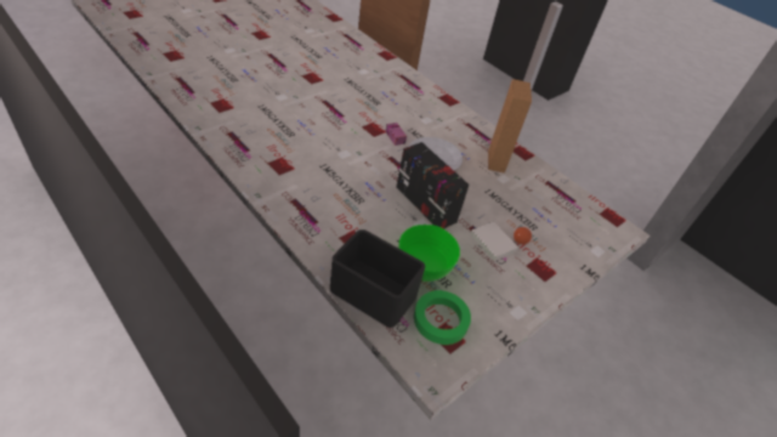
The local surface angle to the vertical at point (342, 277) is 0 deg.
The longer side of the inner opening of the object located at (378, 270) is 14.7 cm.
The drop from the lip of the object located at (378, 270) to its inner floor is 9.2 cm.
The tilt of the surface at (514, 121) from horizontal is 90 deg.
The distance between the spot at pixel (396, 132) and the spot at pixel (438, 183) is 32.4 cm.
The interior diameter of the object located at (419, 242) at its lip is 13.0 cm.
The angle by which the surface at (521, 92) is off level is 1 deg.
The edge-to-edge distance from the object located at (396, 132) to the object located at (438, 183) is 14.4 cm.
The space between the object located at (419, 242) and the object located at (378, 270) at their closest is 1.2 cm.
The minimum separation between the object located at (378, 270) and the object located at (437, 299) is 1.1 cm.
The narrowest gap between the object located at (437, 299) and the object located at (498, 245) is 15.9 cm.
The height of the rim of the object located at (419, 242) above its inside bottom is 5.3 cm.
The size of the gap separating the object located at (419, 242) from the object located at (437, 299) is 2.7 cm.
